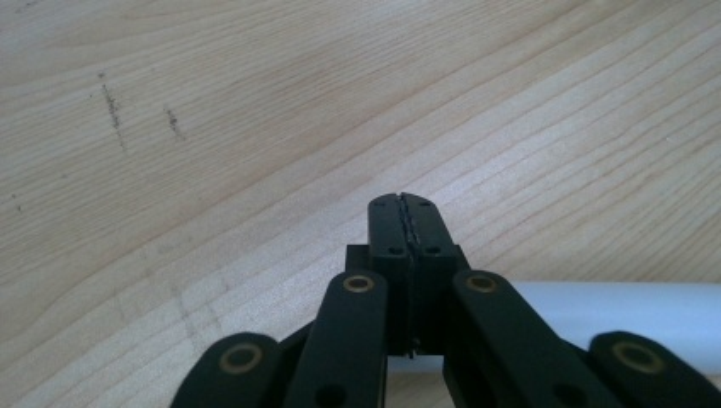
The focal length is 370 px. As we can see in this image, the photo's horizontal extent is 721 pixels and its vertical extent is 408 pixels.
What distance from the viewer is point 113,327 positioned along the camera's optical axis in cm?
12.2

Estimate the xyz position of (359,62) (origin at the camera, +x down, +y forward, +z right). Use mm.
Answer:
(-59, 152, 0)

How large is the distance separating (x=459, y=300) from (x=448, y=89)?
102mm

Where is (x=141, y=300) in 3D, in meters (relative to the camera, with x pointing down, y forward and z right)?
(0.033, 0.125, -0.074)

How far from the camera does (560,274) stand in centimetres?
12.3

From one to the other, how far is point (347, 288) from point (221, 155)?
0.304ft

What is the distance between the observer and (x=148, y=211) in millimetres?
135

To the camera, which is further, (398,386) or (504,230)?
(504,230)

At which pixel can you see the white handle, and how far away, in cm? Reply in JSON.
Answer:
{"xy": [628, 310], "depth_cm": 8.9}

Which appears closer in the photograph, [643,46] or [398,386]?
[398,386]

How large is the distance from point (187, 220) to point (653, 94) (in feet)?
0.605

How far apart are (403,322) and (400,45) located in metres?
0.120

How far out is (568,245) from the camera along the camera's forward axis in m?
0.126

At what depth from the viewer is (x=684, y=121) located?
0.139 meters

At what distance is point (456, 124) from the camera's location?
0.142 metres

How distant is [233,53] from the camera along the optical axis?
0.156 meters

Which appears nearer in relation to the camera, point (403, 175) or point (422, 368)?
point (422, 368)

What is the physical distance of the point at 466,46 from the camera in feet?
0.503
